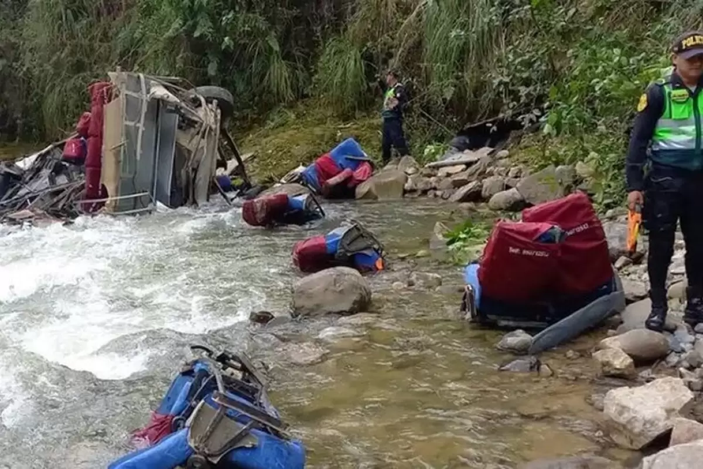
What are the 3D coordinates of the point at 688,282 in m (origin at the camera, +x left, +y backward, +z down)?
(-1.69, -4.20, 0.24)

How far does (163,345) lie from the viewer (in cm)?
481

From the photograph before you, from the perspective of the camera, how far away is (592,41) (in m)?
8.30

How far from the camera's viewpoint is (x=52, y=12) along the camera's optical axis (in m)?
16.5

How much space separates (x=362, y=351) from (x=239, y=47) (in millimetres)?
10561

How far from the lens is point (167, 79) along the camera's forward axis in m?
10.2

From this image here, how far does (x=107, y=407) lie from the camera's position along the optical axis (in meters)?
3.93

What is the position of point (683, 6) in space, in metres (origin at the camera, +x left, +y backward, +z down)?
(-3.06, -7.69, -2.10)

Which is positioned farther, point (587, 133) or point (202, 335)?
point (587, 133)

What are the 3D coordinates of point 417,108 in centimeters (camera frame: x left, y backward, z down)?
(-93, -1178, -178)

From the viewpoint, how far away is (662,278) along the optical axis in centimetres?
412

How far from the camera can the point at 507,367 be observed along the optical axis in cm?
409

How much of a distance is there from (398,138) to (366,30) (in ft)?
8.78

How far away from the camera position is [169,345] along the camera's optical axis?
15.8 feet

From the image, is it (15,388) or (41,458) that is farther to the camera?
(15,388)

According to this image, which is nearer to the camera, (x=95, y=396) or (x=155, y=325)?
(x=95, y=396)

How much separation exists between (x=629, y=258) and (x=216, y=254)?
3.57 m

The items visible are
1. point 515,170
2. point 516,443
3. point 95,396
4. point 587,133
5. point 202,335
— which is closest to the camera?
point 516,443

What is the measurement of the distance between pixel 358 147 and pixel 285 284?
4.69 metres

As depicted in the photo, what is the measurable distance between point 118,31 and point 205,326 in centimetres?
1240

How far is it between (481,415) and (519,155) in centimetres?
624

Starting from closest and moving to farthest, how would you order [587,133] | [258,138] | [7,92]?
[587,133], [258,138], [7,92]

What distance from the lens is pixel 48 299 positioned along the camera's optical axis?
6.01 m
